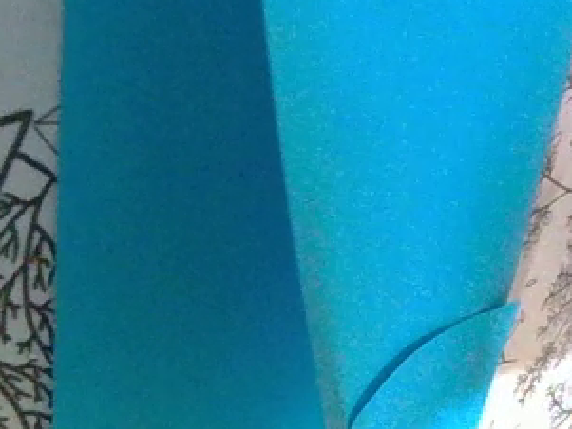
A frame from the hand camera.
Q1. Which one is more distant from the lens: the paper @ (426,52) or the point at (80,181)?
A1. the paper @ (426,52)

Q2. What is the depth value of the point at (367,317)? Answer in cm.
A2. 10.6 cm

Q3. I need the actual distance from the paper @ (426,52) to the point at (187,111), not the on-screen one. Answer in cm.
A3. 4.0 cm

